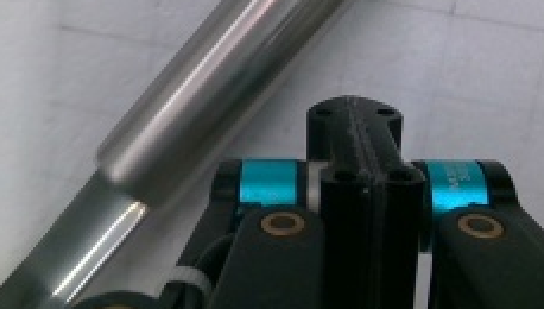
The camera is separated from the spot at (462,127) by 125 millimeters.
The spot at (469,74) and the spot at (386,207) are 65 millimeters apart.
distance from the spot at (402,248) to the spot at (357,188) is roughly 11 millimeters
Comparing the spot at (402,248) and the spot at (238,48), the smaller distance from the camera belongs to the spot at (402,248).
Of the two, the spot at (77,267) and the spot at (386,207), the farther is the spot at (77,267).
